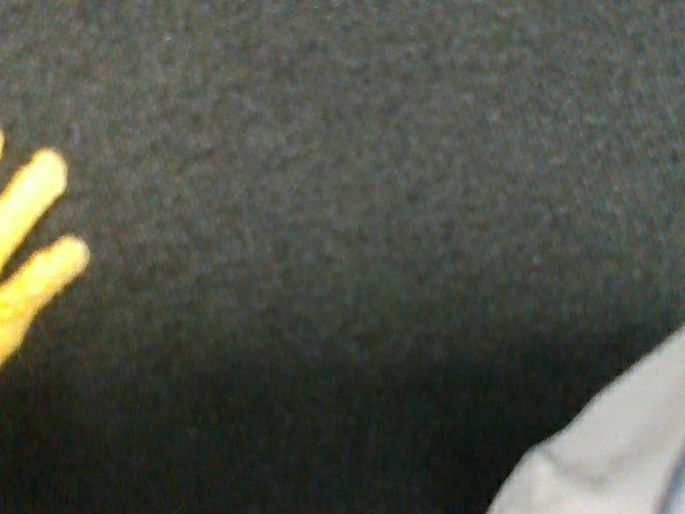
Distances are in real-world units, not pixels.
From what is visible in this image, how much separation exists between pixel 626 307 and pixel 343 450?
1.17 inches

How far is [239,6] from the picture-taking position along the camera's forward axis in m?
0.07

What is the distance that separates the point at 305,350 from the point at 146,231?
0.02 meters

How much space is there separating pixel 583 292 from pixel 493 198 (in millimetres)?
12

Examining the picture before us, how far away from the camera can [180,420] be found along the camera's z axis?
0.07 m

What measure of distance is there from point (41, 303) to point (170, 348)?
1.2cm

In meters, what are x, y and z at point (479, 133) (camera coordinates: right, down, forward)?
(0.013, -0.012, 0.071)

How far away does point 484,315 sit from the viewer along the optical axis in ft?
0.23

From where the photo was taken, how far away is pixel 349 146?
72 mm

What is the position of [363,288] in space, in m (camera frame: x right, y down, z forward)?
(0.002, 0.003, 0.072)

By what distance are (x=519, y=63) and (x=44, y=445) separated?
57 mm

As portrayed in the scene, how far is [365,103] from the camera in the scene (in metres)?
0.07

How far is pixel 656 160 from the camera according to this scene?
71 mm

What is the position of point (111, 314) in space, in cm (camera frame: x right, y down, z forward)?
(-2.2, 0.5, 7.2)

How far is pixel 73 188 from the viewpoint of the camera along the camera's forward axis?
72 mm

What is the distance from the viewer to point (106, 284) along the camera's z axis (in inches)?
2.83

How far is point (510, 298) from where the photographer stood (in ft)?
0.23
